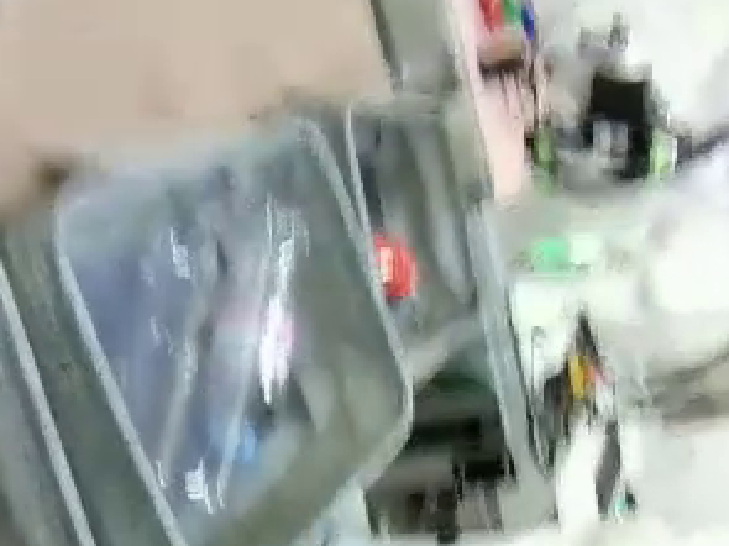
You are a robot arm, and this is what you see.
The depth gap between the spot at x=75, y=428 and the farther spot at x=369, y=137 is 53.8 cm.
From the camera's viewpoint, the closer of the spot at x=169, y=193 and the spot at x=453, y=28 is the spot at x=169, y=193.
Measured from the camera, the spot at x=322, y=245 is 64.2 cm away.
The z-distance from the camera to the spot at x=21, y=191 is 47.5 cm.
